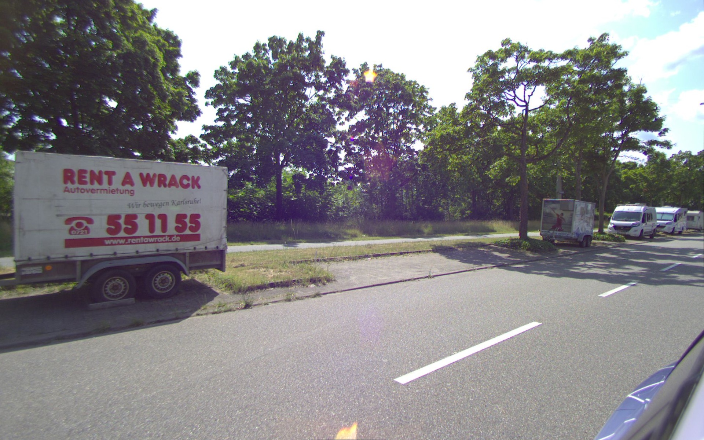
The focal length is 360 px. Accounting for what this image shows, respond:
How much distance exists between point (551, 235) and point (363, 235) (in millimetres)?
9403

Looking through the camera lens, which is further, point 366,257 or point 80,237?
point 366,257

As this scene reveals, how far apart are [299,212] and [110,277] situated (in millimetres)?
23882

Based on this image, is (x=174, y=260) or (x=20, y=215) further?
(x=174, y=260)

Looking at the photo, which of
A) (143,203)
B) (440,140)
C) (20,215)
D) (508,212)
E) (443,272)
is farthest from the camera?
(508,212)

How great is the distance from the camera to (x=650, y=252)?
16.5m

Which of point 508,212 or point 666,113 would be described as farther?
point 508,212

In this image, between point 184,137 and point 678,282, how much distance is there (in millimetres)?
25344

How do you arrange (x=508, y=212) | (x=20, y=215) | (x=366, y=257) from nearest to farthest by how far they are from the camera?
(x=20, y=215) < (x=366, y=257) < (x=508, y=212)

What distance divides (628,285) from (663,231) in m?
32.9

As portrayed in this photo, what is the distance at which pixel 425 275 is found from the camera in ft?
30.5

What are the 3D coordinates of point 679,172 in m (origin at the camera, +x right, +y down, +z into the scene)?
(35.38, -4.46, 38.72)

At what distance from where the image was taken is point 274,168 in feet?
85.1

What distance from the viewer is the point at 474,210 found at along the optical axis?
44031mm

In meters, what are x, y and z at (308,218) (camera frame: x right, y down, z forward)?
(-2.94, 0.17, 27.88)

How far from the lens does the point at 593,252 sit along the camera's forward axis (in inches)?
636

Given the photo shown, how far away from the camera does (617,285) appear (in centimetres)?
826

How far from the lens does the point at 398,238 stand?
717 inches

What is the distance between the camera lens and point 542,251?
1570 centimetres

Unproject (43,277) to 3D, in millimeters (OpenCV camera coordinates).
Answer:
(-4466, 870, 5349)

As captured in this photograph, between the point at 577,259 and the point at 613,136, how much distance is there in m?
15.4

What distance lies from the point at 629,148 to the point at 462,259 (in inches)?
819

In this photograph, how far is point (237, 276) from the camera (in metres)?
7.79
